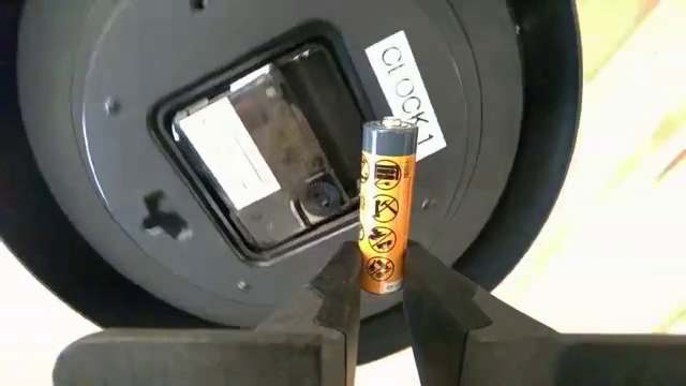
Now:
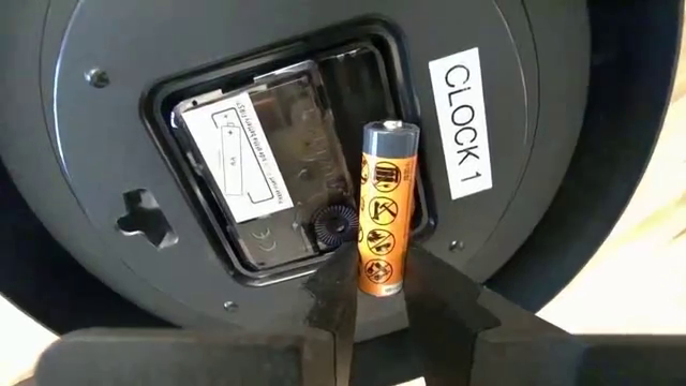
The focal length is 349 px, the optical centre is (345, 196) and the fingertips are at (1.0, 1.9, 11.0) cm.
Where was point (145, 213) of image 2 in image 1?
[161, 210]
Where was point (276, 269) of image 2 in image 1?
[276, 248]
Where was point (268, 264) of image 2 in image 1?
[269, 243]
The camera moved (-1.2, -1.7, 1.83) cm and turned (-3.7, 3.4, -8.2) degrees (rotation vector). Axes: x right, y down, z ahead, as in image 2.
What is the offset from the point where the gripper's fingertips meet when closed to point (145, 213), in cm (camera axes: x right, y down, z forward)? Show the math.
In image 1: (161, 210)
Lens distortion: small
With the camera's turn undone = (161, 210) rotated by (3.7, -3.4, 8.2) degrees = (135, 159)
Shift in y = 159 − 213 = -54 px
Pixels from centre = 159 − 196 = -37 px
Depth = (focal length × move down − pixels from centre × move ahead) / shift = (349 × (-1.7) − (-37) × 1.83) / (-54) = (-593.3 − (-67.71)) / (-54) = -525.59 / (-54) = 9.7 cm
Right of the camera = (x − centre x) × depth / focal length = (145 − 345) × 9.7 / 349 = -5.6 cm
Down from the camera = (y − centre y) × depth / focal length = (213 − 196) × 9.7 / 349 = 0.5 cm
Offset = (right, down, depth) − fingertips = (-5.6, 0.5, 9.7) − (1.0, 1.9, 11.0) = (-6.6, -1.4, -1.3) cm
If I closed now, would that point be between the fingertips? no
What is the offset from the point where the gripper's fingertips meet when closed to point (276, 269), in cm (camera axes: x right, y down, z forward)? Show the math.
In image 1: (276, 248)
Lens distortion: small
With the camera's turn undone = (276, 248) rotated by (3.7, -3.4, 8.2) degrees = (250, 214)
Shift in y = 214 − 269 = -55 px
Pixels from centre = 214 − 196 = 18 px
Depth = (focal length × move down − pixels from centre × move ahead) / shift = (349 × (-1.7) − 18 × 1.83) / (-55) = (-593.3 − 32.94) / (-55) = -626.24 / (-55) = 11.4 cm
Right of the camera = (x − centre x) × depth / focal length = (276 − 345) × 11.4 / 349 = -2.3 cm
Down from the camera = (y − centre y) × depth / focal length = (269 − 196) × 11.4 / 349 = 2.4 cm
Offset = (right, down, depth) − fingertips = (-2.3, 2.4, 11.4) − (1.0, 1.9, 11.0) = (-3.3, 0.5, 0.4) cm
If I closed now, would that point be between the fingertips? maybe
